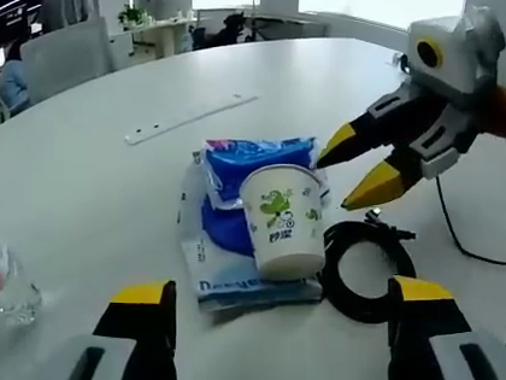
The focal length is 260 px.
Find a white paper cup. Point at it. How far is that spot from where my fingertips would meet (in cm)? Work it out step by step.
Where the fingertips would meet: at (268, 274), depth ~ 12.4 cm
White paper cup: at (280, 194), depth ~ 19.9 cm
Ahead = object depth - fingertip depth = 19.9 - 12.4 = 7.5 cm
Right of the fingertips ~ 0.8 cm
Down from the fingertips ~ -3.5 cm
Total distance = sqrt(ahead**2 + right**2 + down**2) = sqrt(7.5**2 + 0.8**2 + (-3.5)**2) = 8.3 cm
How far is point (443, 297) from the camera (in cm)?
7.7
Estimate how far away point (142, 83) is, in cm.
62.1
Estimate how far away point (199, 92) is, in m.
0.554
